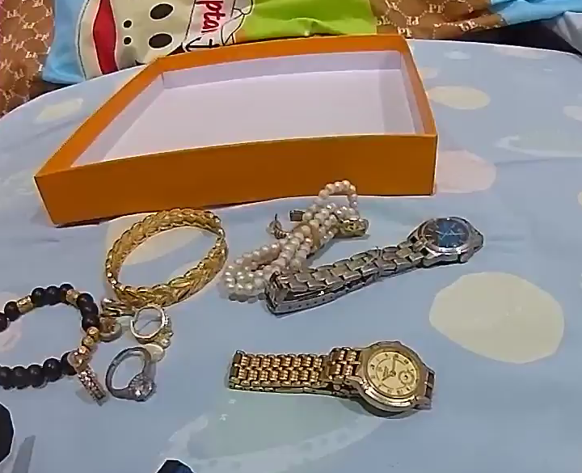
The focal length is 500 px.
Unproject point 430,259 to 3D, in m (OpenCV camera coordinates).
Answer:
(0.055, 0.009, 0.194)

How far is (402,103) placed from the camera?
1.103 feet

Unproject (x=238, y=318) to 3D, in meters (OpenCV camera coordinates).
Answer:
(-0.020, 0.030, 0.186)

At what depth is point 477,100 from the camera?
336mm

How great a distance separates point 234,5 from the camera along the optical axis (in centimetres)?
55.7

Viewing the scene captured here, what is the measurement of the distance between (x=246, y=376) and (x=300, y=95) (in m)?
0.255

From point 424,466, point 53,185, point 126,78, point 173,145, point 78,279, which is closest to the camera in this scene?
point 424,466

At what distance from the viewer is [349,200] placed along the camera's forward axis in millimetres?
222

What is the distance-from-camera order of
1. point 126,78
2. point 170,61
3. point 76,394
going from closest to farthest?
point 76,394 → point 170,61 → point 126,78

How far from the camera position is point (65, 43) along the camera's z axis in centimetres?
54.9

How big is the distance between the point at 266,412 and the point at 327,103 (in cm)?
24.8

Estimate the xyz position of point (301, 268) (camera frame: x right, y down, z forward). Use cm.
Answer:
(0.4, 1.2, 19.9)

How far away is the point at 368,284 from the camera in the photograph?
0.623 ft

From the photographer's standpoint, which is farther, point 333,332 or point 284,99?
point 284,99

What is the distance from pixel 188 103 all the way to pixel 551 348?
32.5 centimetres

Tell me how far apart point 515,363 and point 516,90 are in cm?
27.8

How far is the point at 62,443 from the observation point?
15.2cm

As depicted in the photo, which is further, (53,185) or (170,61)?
(170,61)

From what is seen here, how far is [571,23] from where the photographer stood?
1.485 ft

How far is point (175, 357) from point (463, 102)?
26.7 centimetres

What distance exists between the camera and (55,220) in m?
0.265

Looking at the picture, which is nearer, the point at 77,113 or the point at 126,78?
the point at 77,113

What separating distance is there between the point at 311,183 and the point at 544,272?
0.372 feet
